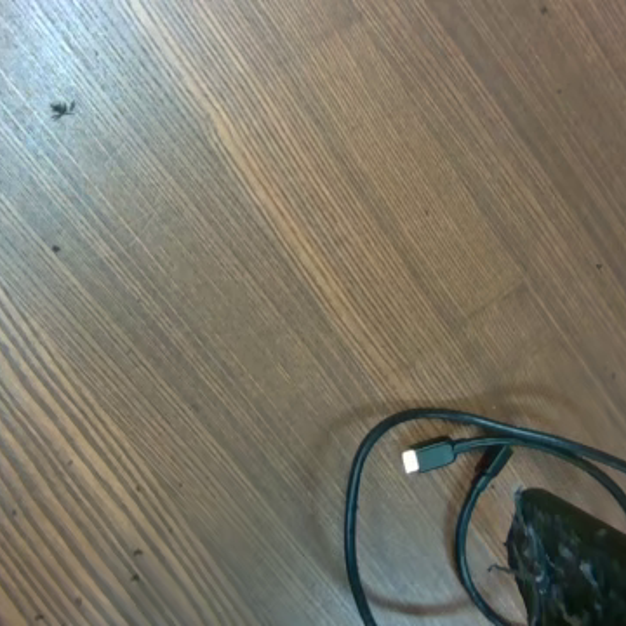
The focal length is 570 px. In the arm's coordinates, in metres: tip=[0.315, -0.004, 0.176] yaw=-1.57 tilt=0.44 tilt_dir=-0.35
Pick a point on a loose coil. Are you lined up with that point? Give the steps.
Loose coil: pixel (352, 499)
Where the gripper would land: (186, 366)
Gap right in the picture ≈ 0.088 m
Gap up in the picture ≈ -0.073 m
Picture right, in the arm's axes = (cos(yaw), sin(yaw)) = (cos(-1.57), sin(-1.57)) = (0.001, -1.000)
Picture up, in the arm's axes = (-sin(yaw), cos(yaw)) = (1.000, 0.001)
Move = gap right × picture right + gap up × picture up = 0.088 × (0.001, -1.000) + (-0.073) × (1.000, 0.001) = (-0.073, -0.088) m
New position = tip + move = (0.315, -0.004) + (-0.073, -0.088) = (0.242, -0.092) m
Length of the move = √((-0.073)² + (-0.088)²) = 0.114 m
Lined up (within 0.02 m)? 0.114 ≥ 0.02, so no
